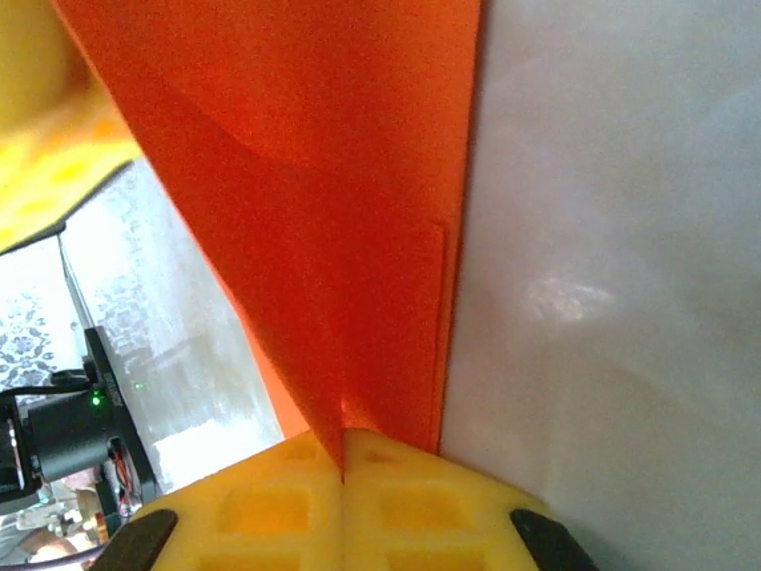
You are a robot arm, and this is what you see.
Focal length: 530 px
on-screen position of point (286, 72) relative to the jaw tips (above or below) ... above
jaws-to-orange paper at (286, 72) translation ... left by 0.8 centimeters; up by 6.4 centimeters; forward by 0.5 centimeters
